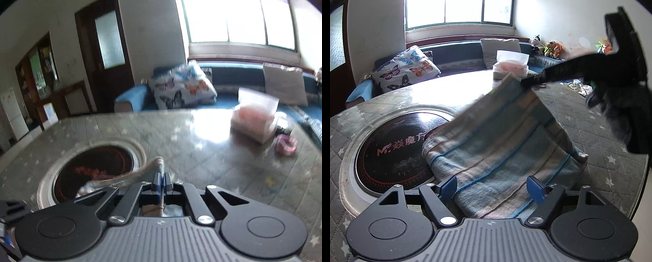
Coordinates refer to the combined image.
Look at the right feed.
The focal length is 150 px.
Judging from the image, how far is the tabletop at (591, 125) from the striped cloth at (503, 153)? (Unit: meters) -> approximately 0.286 meters
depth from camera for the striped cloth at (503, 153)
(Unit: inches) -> approximately 8.3 inches
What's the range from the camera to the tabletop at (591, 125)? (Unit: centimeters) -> approximately 33.7 centimeters
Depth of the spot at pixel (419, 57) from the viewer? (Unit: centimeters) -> approximately 122.8 centimeters
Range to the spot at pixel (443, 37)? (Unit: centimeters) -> approximately 168.9 centimeters
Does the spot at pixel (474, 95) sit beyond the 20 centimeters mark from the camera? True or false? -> true
